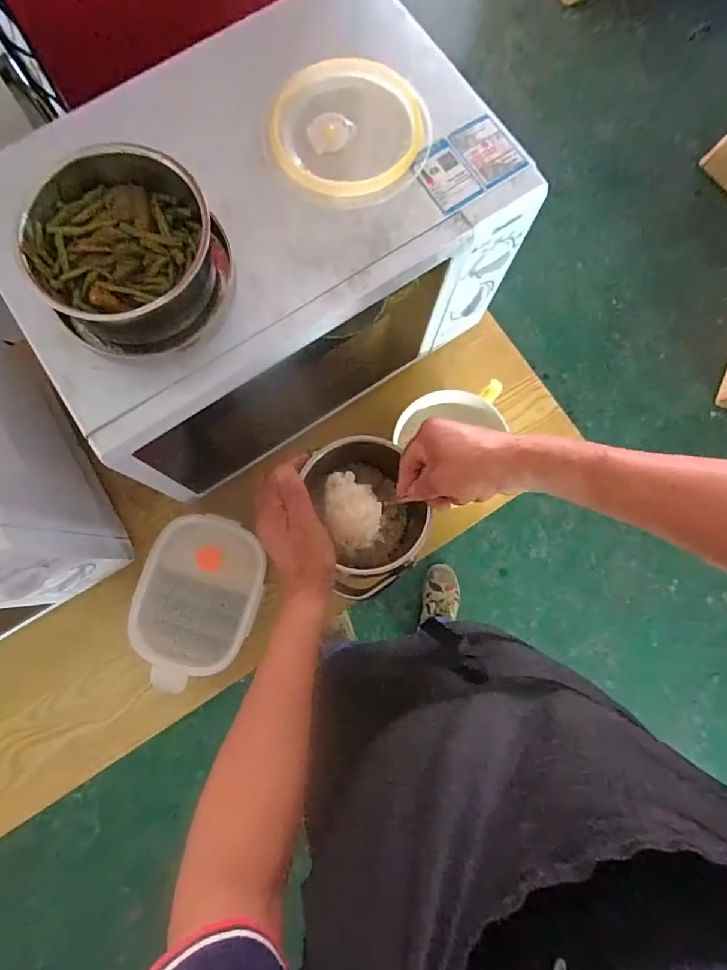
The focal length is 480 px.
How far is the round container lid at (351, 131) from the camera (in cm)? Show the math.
Opposite edges: (266, 130), (431, 128)
Actual size ~ 15.2 cm
Size in pixels = sqrt((431 - 266)**2 + (130 - 128)**2) = 165 px
Distance from the camera = focal length * actual size / size in pixels = 480 * 15.2 / 165 = 44.2 cm
